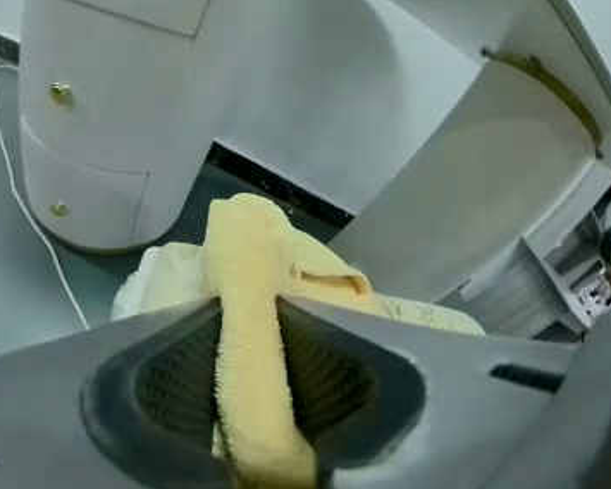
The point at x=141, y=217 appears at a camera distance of 427 mm.
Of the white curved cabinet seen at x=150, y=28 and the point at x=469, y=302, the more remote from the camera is the point at x=469, y=302.
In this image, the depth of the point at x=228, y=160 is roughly 848 mm.
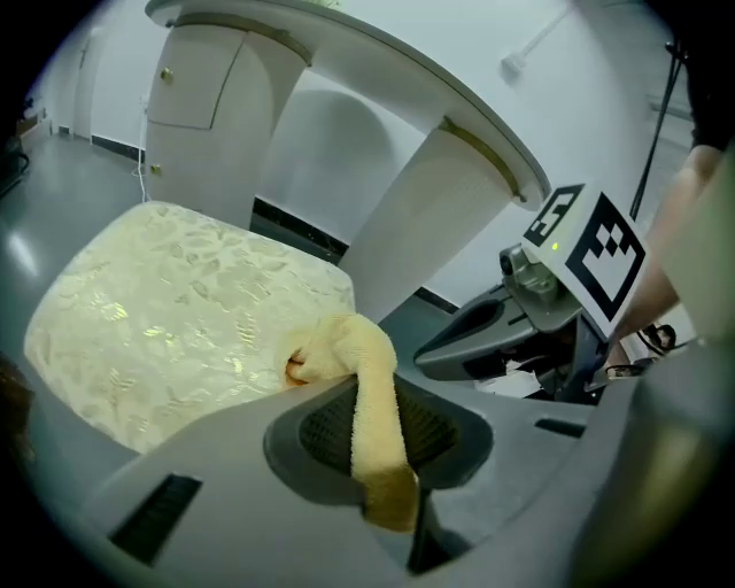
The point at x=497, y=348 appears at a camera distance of 97 mm.
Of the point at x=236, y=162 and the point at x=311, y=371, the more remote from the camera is the point at x=236, y=162.
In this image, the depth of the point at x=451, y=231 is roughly 383 mm.
